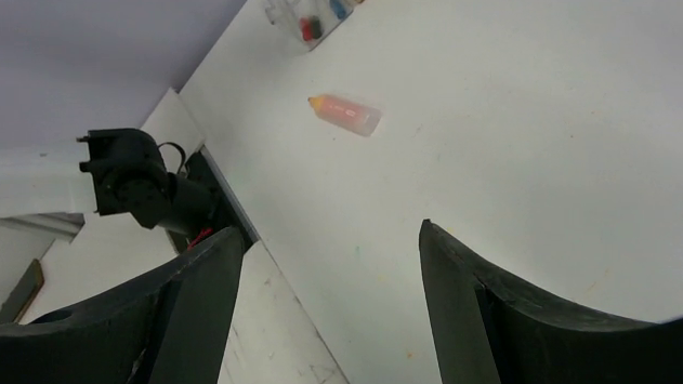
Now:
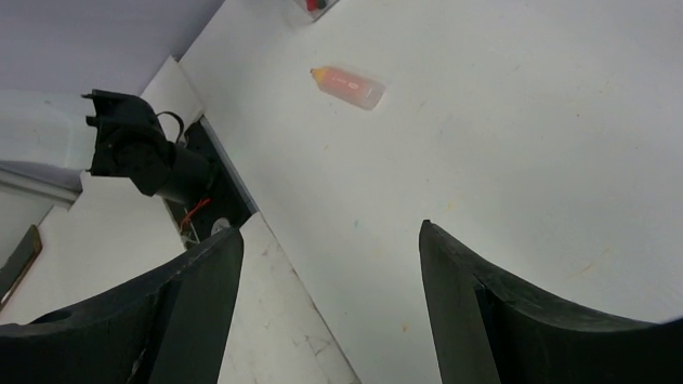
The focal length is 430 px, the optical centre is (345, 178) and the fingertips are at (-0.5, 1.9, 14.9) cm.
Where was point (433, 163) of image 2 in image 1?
[433, 186]
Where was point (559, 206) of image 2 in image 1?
[561, 224]
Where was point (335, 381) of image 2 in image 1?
out of view
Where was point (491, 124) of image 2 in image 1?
[489, 146]
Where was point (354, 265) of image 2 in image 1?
[357, 292]
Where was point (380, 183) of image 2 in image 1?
[380, 208]
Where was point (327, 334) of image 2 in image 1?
[332, 363]
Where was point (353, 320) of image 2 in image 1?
[357, 348]
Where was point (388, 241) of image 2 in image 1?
[390, 267]
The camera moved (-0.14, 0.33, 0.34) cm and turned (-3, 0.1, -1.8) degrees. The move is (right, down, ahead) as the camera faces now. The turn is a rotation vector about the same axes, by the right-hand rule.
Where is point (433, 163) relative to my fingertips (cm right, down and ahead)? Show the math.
Same point in image 1: (433, 186)
Lens distortion: small
Corrected for the turn = (433, 186) rotated by (3, -0.1, 1.8) degrees = (432, 166)
Shift in y = 166 - 163 = 3 px, too small to triangulate
Depth ≈ 35.1 cm
Right of the camera = (x - centre x) × depth / focal length = (433 - 345) × 35.1 / 430 = 7.2 cm
Down from the camera = (y - centre y) × depth / focal length = (163 - 178) × 35.1 / 430 = -1.2 cm
Offset = (right, down, depth) - fingertips = (7.2, -1.2, 35.1) - (-0.5, 1.9, 14.9) = (7.7, -3.1, 20.2) cm
If I closed now, would that point be between the fingertips? no
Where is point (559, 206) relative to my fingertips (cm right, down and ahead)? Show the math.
Same point in image 1: (561, 224)
Lens distortion: small
Corrected for the turn = (561, 224) rotated by (3, -0.1, 1.8) degrees = (558, 208)
Shift in y = 208 - 206 = 2 px, too small to triangulate
Depth ≈ 28.5 cm
Right of the camera = (x - centre x) × depth / focal length = (559 - 345) × 28.5 / 430 = 14.2 cm
Down from the camera = (y - centre y) × depth / focal length = (206 - 178) × 28.5 / 430 = 1.9 cm
Offset = (right, down, depth) - fingertips = (14.2, 1.9, 28.5) - (-0.5, 1.9, 14.9) = (14.7, 0.0, 13.6) cm
If I closed now, would that point be between the fingertips? no
